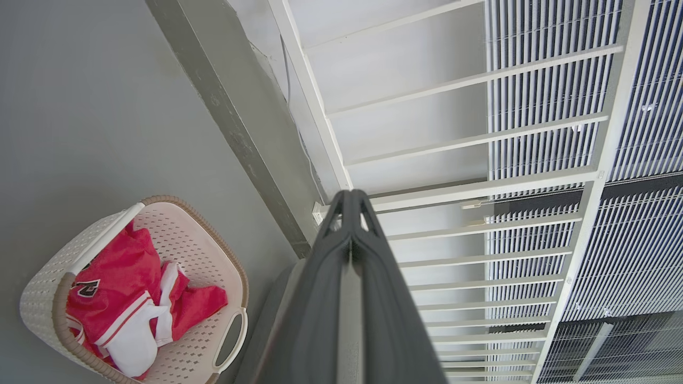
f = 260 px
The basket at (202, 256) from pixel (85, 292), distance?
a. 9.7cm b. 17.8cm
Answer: b.
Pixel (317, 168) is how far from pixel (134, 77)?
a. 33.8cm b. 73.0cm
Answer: b.
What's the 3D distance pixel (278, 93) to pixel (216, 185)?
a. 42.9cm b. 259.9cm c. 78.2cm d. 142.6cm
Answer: a.
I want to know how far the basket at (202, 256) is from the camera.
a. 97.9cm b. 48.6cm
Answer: b.
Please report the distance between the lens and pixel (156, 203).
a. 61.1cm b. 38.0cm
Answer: b.
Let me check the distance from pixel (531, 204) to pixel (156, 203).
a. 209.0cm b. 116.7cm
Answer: b.
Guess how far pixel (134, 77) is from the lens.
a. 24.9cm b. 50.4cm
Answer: b.
